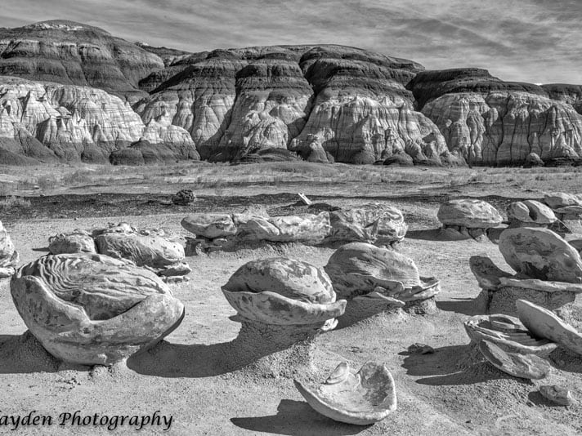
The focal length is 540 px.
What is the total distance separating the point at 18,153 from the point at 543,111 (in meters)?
59.2

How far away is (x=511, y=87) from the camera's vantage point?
72053 millimetres

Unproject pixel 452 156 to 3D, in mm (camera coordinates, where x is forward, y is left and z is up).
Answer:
(62520, -18675, 7139)

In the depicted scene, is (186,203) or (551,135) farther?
(551,135)

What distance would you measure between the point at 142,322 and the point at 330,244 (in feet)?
22.4

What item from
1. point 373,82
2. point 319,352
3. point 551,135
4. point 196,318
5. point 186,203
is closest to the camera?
point 319,352

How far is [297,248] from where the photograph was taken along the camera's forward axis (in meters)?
10.7

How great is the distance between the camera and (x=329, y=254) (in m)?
10.8

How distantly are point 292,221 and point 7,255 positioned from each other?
502 centimetres

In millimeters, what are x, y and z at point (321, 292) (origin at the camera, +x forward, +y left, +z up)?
(4916, -279, -681)

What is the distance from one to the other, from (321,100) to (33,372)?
67979mm

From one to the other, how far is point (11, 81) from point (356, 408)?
2708 inches

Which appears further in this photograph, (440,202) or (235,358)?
(440,202)

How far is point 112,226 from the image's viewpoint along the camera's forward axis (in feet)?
34.2

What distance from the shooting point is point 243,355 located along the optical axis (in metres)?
5.01

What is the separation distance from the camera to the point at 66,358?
183 inches

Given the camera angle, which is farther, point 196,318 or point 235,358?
point 196,318

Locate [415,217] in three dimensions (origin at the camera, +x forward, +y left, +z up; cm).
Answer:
(1519, -350, 1)

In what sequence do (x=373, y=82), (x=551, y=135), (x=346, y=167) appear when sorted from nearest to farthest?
(x=346, y=167) < (x=551, y=135) < (x=373, y=82)

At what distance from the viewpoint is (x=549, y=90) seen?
7823 cm

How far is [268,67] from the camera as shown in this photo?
76.9 metres

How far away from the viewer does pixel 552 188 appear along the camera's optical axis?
78.1ft

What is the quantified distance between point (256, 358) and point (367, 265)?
7.55 ft
